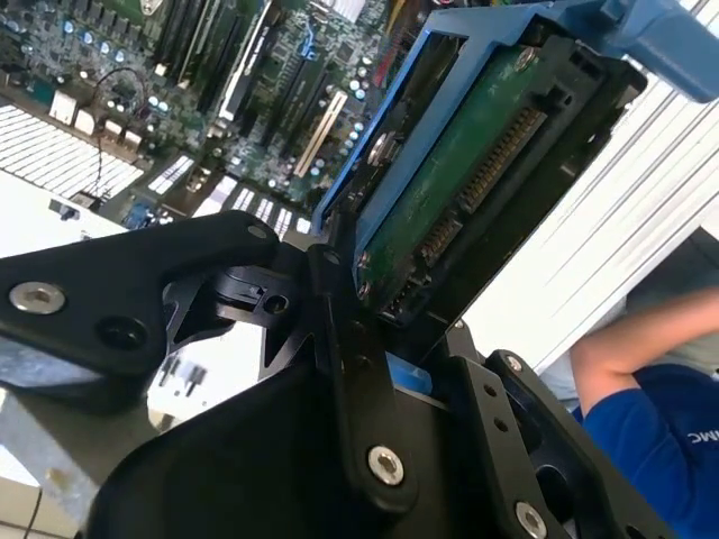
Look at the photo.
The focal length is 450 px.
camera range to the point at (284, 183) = 433 millimetres.
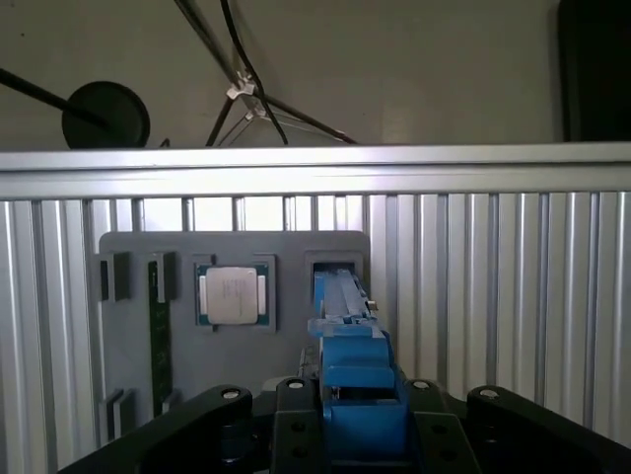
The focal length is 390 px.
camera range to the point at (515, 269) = 314 millimetres.
